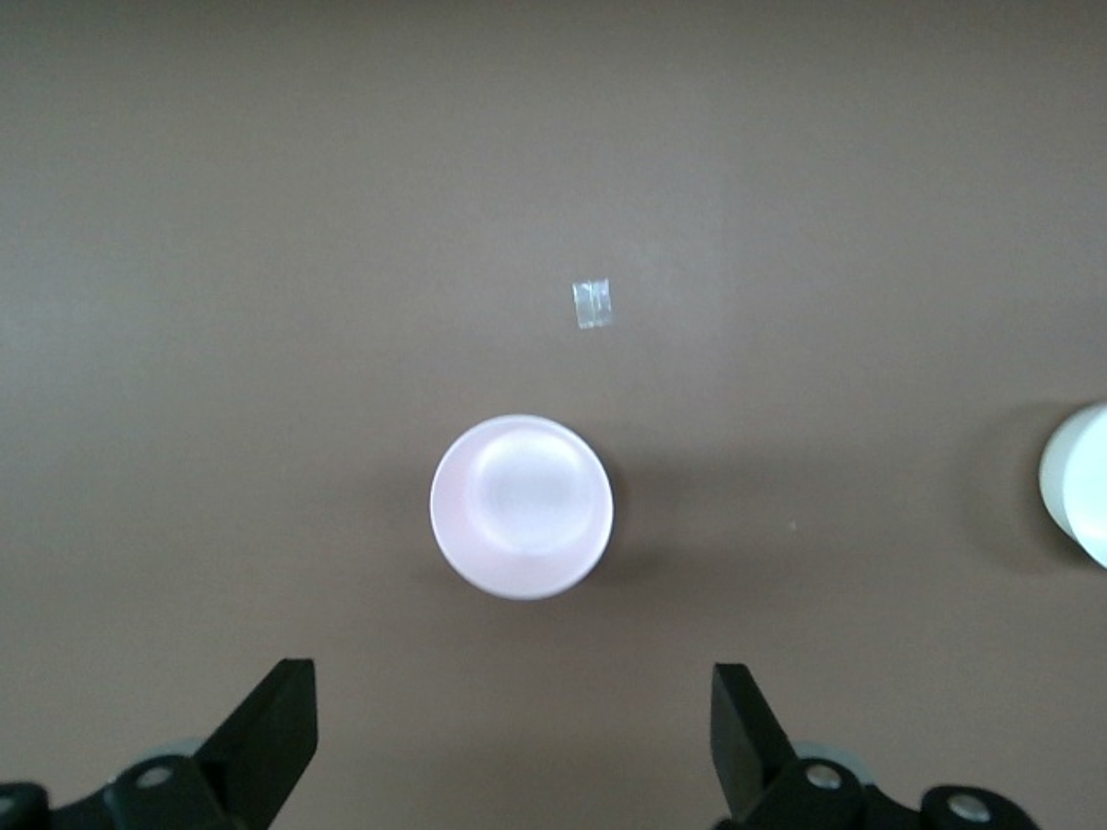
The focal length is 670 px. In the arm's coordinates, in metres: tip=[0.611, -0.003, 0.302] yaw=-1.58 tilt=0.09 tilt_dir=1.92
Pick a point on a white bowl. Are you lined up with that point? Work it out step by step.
White bowl: at (521, 491)
Where the gripper would land: (582, 461)
Offset right in the image ≈ -0.045 m
Offset up in the image ≈ -0.023 m
Image right, in the arm's axes = (cos(yaw), sin(yaw)) = (cos(-1.58), sin(-1.58)) = (-0.009, -1.000)
Image up, in the arm's axes = (-sin(yaw), cos(yaw)) = (1.000, -0.009)
Move = offset right · image right + offset up · image up = -0.045 · (-0.009, -1.000) + (-0.023) · (1.000, -0.009) = (-0.023, 0.045) m
New position = tip + move = (0.611, -0.003) + (-0.023, 0.045) = (0.588, 0.042) m
Length of the move = √((-0.023)² + 0.045²) = 0.051 m
Lined up (within 0.02 m)? 0.051 ≥ 0.02, so no
